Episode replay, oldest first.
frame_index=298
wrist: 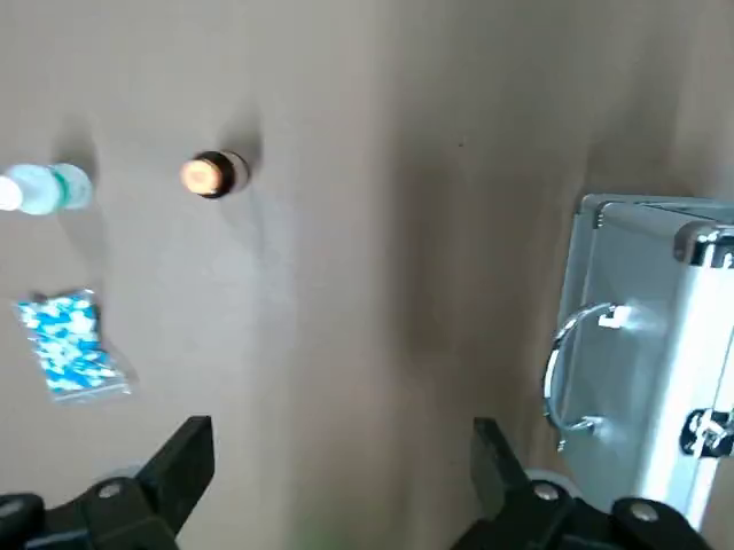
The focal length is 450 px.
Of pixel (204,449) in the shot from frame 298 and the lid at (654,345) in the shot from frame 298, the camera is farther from the lid at (654,345) in the shot from frame 298.
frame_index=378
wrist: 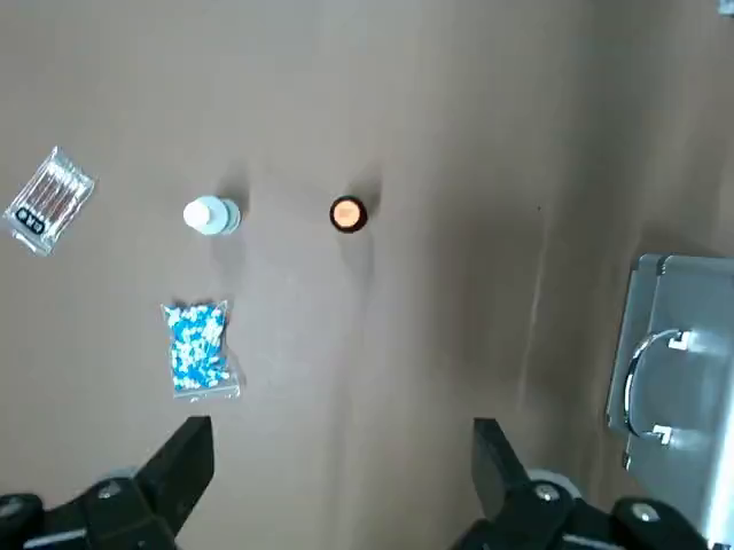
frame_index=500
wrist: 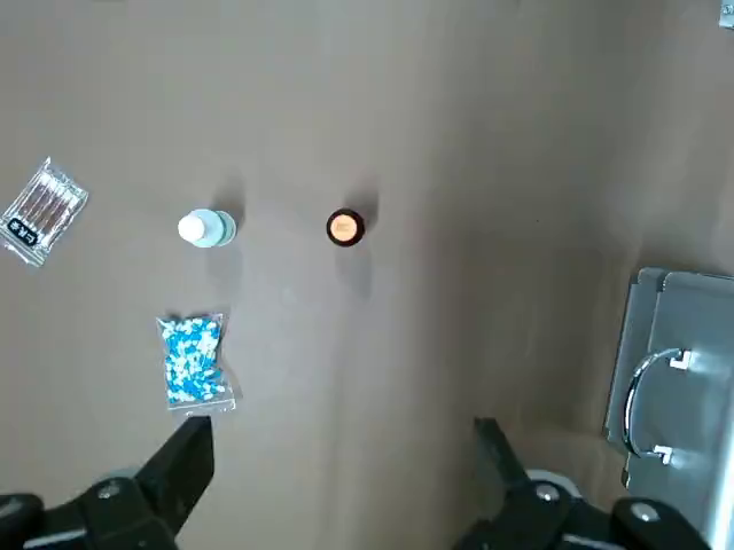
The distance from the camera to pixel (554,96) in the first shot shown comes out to 19 in.
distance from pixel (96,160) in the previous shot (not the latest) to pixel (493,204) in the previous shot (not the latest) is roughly 21 in
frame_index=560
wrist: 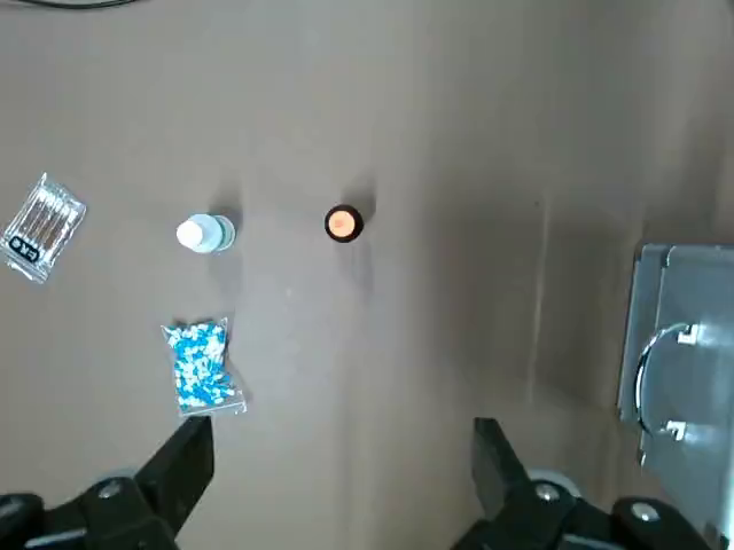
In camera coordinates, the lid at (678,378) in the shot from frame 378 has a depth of 17 in.
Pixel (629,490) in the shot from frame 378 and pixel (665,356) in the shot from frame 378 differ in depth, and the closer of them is pixel (665,356) in the shot from frame 378.
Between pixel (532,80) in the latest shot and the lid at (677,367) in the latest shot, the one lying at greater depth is pixel (532,80) in the latest shot.
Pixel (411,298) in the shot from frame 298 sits 21 in from the camera.
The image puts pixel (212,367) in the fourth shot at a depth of 23 in.
